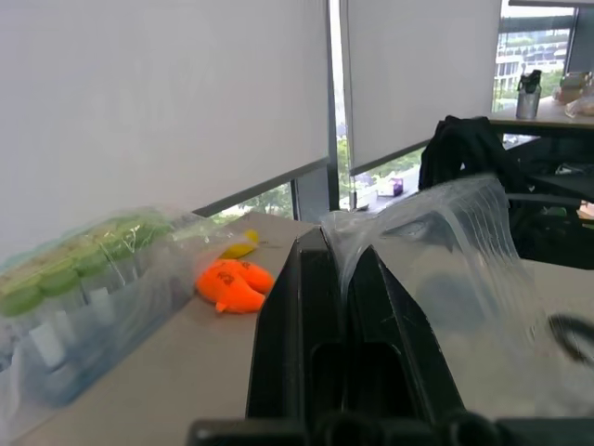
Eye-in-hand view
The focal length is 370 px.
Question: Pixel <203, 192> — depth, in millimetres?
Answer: Close to 756 millimetres.

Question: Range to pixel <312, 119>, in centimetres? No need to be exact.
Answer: That's 100 centimetres.

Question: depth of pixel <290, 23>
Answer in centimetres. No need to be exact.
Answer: About 88 centimetres from the camera.

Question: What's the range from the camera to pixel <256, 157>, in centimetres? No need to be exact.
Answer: Approximately 86 centimetres.

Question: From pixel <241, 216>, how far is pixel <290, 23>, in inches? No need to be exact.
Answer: About 20 inches.

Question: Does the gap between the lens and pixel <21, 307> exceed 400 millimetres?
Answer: No.

